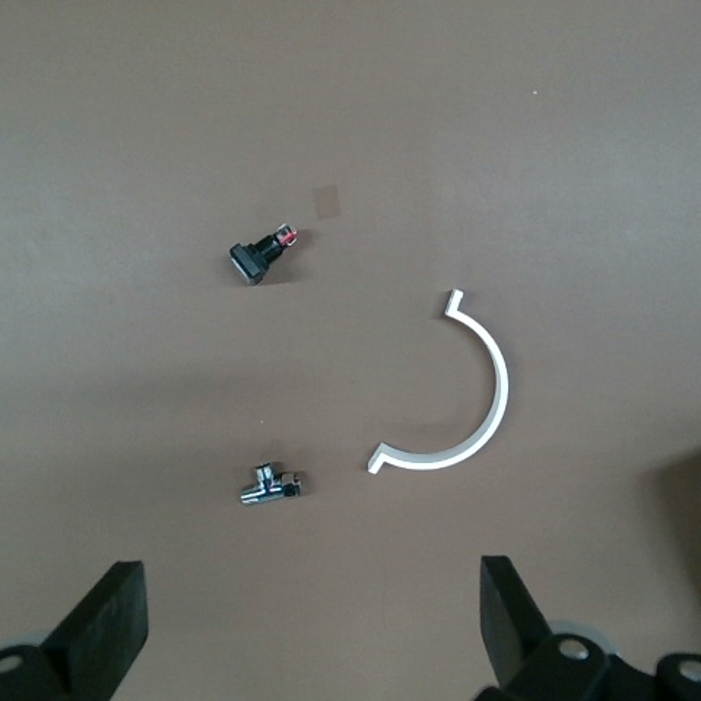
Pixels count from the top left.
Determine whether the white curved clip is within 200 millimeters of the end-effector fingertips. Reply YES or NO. NO
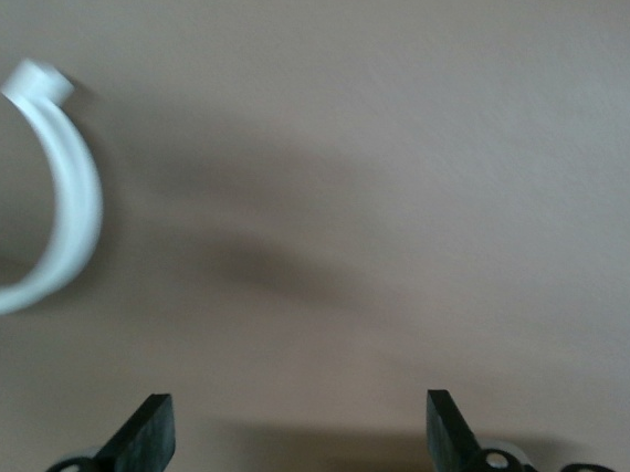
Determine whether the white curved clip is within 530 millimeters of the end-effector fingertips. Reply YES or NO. YES
